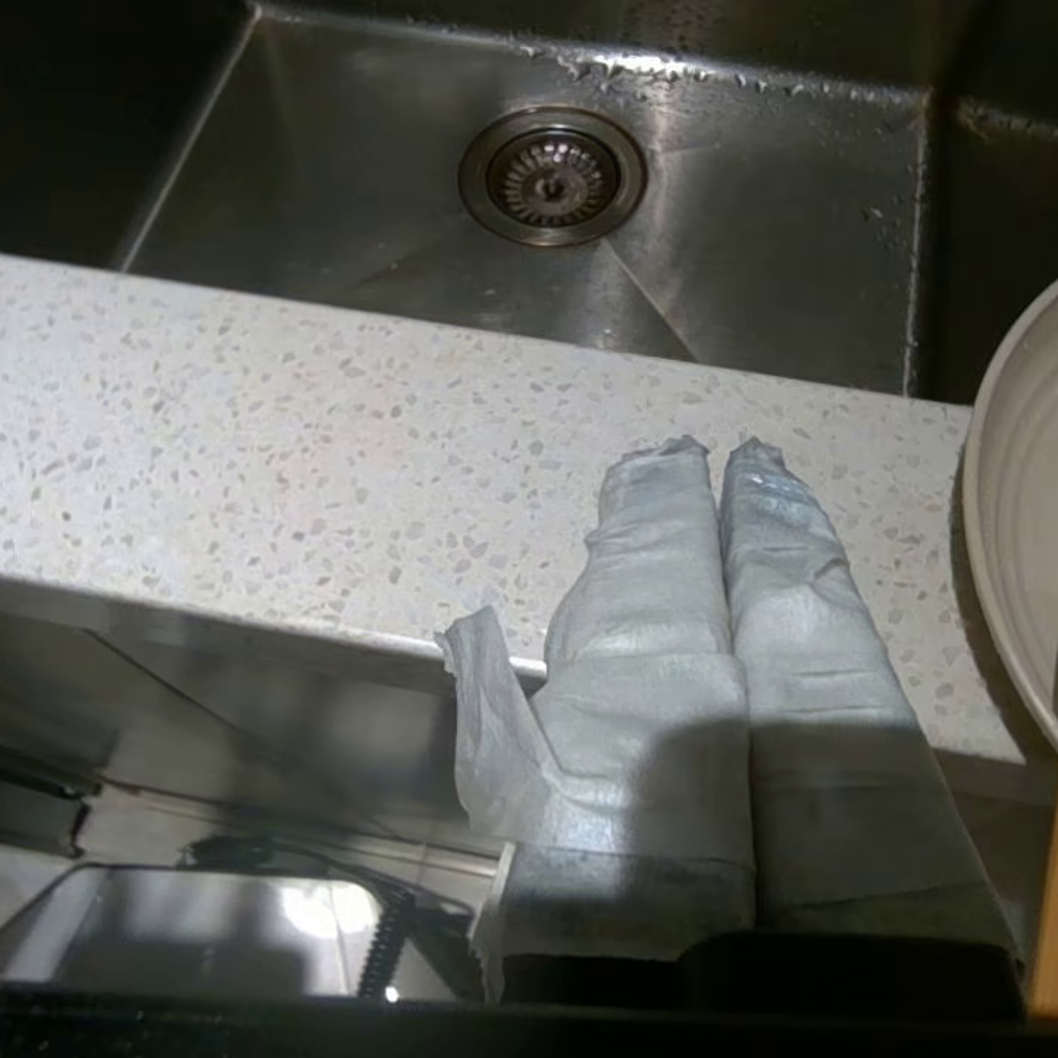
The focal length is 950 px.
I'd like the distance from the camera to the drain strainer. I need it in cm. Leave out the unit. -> 59.5
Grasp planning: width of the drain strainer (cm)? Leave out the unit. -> 11.6
